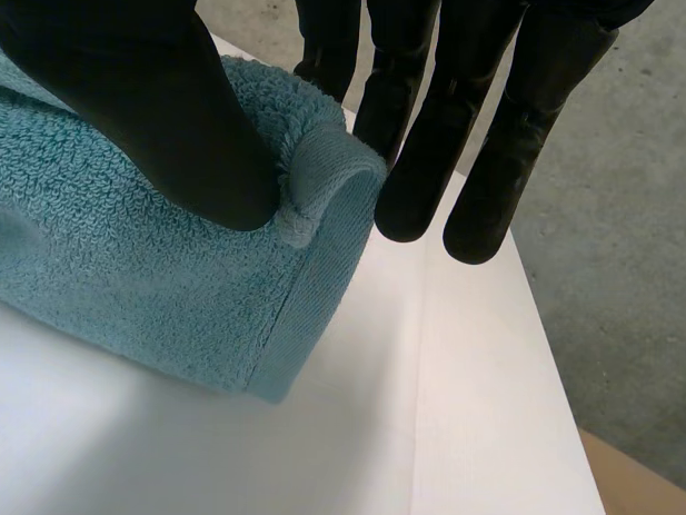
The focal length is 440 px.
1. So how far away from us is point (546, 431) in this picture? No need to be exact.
approx. 29 cm
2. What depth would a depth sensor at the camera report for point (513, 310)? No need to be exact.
approx. 40 cm
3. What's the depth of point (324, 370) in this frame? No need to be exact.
approx. 23 cm
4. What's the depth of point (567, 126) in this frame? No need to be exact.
approx. 64 cm
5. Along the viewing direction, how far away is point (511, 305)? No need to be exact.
approx. 41 cm
